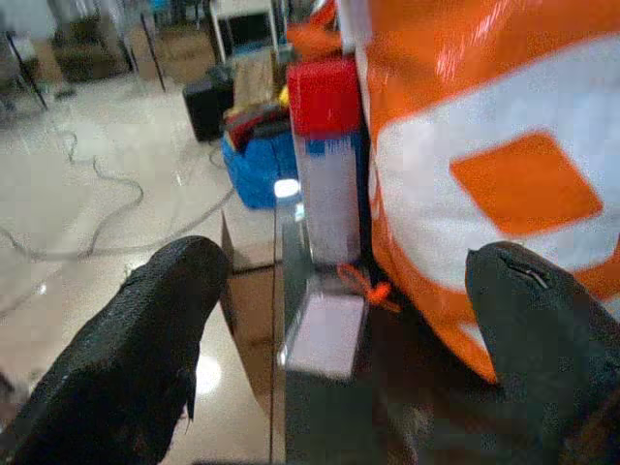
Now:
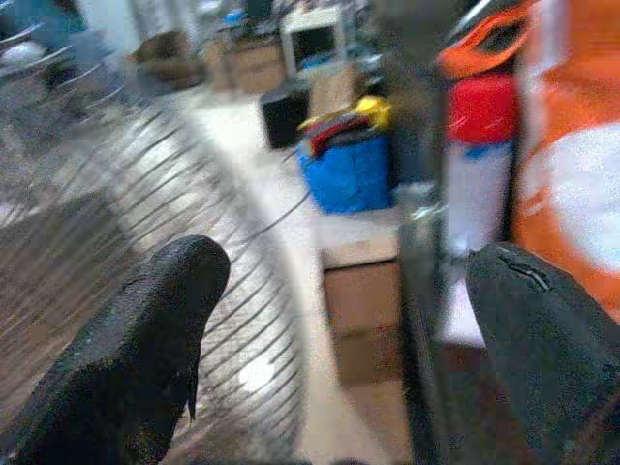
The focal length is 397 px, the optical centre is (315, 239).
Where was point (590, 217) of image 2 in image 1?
[412, 224]
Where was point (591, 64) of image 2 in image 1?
[396, 41]
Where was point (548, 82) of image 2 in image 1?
[368, 66]
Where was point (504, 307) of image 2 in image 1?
on the gripper
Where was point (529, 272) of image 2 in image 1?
on the gripper
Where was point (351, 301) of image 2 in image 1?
[255, 306]
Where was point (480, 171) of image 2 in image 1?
[329, 169]
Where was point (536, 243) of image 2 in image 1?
[382, 251]
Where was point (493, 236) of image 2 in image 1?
[354, 241]
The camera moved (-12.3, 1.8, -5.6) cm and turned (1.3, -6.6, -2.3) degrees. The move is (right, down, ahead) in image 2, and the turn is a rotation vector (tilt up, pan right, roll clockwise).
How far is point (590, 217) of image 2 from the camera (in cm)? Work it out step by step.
In image 1: (412, 224)
Lens distortion: small
With the camera's turn undone = (412, 224) rotated by (-1.3, 6.6, 2.3) degrees = (462, 238)
Shift in x = 462 - 590 = -128 px
Pixels from centre = 462 - 315 = 147 px
Depth = (focal length × move right - pixels from centre × move ahead) / shift = (397 × (-12.3) - 147 × (-5.6)) / (-128) = (-4883.1 - (-823.2)) / (-128) = -4059.9 / (-128) = 31.7 cm
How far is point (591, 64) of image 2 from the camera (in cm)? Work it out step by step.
In image 1: (396, 41)
Lens distortion: small
With the camera's turn undone = (396, 41) rotated by (-1.3, 6.6, 2.3) degrees = (452, 50)
Shift in x = 452 - 591 = -139 px
Pixels from centre = 452 - 315 = 137 px
Depth = (focal length × move right - pixels from centre × move ahead) / shift = (397 × (-12.3) - 137 × (-5.6)) / (-139) = (-4883.1 - (-767.2)) / (-139) = -4115.9 / (-139) = 29.6 cm
